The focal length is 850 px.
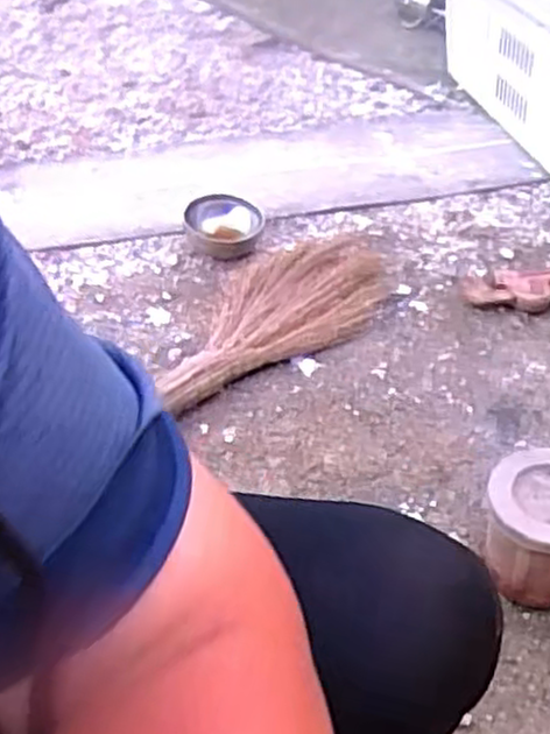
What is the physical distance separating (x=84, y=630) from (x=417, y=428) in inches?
37.34

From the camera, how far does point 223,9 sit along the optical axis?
2.25 metres

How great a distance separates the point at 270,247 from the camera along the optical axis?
1491mm

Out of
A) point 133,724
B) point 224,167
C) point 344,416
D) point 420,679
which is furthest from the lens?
point 224,167

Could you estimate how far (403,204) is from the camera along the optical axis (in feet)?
4.95

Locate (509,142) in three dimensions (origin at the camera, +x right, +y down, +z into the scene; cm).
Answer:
(44.9, -42.7, 162.1)

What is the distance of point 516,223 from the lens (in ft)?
4.72

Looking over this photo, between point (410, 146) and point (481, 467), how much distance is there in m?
0.81

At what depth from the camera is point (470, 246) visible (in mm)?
1413

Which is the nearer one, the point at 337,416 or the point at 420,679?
the point at 420,679

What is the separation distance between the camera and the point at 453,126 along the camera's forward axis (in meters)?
1.70

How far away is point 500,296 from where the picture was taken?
128.6 centimetres

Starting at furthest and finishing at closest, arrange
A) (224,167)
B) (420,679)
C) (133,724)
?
1. (224,167)
2. (420,679)
3. (133,724)

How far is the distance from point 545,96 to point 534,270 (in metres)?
0.38

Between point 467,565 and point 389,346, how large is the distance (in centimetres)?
82.4

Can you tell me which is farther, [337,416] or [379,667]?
[337,416]

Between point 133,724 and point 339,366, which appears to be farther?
point 339,366

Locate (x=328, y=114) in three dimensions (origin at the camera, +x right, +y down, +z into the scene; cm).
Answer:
(11.3, -52.5, 179.3)

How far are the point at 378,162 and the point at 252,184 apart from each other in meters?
0.24

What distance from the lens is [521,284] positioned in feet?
4.24

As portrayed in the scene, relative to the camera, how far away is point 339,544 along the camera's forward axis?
45.1 centimetres

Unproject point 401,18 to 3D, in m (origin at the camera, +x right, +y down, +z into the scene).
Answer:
(0.311, -0.851, 2.096)

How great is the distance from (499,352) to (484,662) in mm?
842
